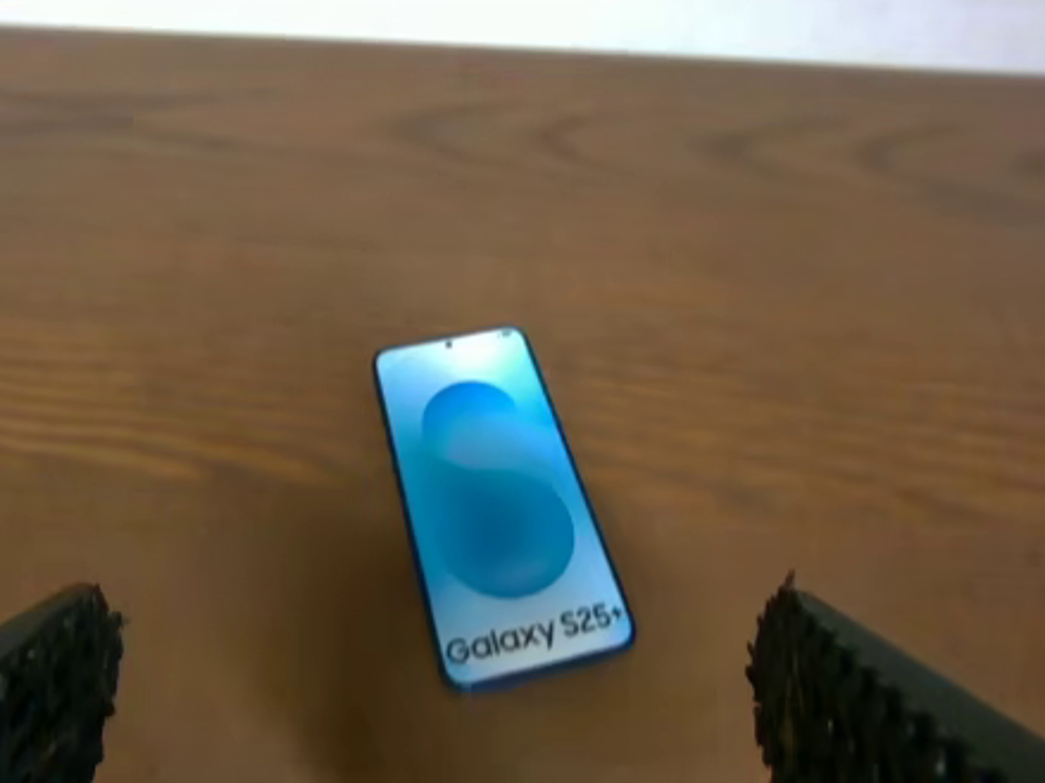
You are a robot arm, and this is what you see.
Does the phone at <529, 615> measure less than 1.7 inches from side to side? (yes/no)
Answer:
No.
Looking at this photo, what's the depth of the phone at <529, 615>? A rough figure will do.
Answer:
29 centimeters.
